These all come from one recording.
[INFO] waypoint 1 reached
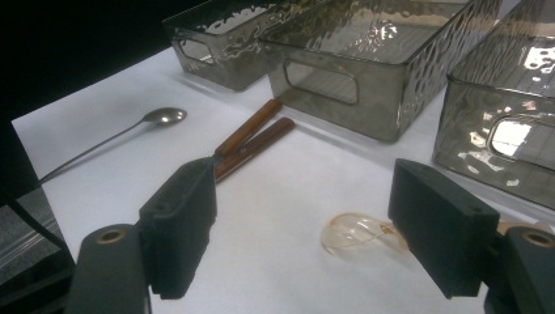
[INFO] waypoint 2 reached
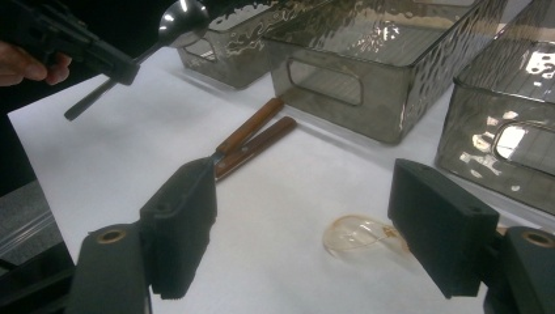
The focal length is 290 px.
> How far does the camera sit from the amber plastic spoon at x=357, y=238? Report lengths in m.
0.194
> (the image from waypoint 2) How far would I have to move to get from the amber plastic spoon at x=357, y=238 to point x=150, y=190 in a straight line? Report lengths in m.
0.187
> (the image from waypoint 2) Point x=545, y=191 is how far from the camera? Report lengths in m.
0.174
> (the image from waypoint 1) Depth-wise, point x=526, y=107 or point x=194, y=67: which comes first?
point x=526, y=107
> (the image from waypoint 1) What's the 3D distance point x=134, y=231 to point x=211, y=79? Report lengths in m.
0.361
